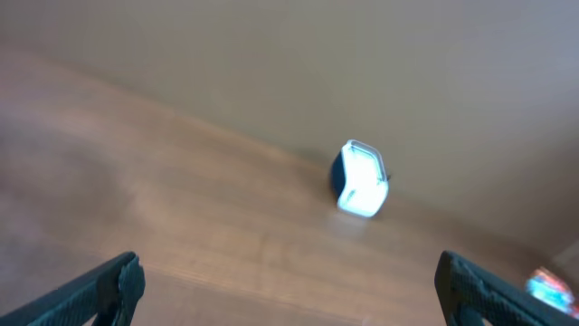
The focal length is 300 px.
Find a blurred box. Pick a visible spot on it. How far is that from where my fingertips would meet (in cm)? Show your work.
Where the fingertips would meet: pixel (287, 268), depth ≈ 9.5 cm
Blurred box: pixel (362, 178), depth ≈ 54.9 cm
Ahead = object depth - fingertip depth = 54.9 - 9.5 = 45.4 cm
Right of the fingertips ≈ 13.5 cm
Down from the fingertips ≈ -0.6 cm
Total distance = sqrt(ahead^2 + right^2 + down^2) = sqrt(45.4^2 + 13.5^2 + (-0.6)^2) = 47.4 cm
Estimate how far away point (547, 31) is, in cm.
58.3
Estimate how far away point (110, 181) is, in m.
0.351
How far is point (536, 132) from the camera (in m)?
0.691
